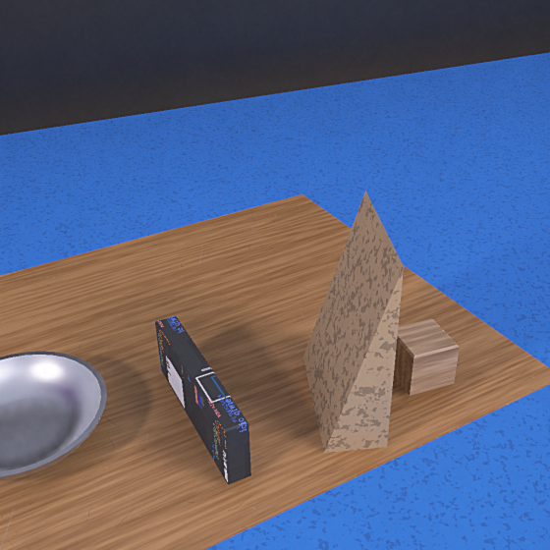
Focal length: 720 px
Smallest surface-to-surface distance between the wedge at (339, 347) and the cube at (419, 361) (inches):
0.6 inches
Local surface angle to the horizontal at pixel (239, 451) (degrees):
90 degrees
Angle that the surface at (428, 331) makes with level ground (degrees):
0 degrees
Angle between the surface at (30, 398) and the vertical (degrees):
85 degrees
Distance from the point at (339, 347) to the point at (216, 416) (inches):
2.9 inches
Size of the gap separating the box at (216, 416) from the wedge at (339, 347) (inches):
1.5 inches
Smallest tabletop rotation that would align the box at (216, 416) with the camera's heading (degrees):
26 degrees
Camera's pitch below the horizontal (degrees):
32 degrees
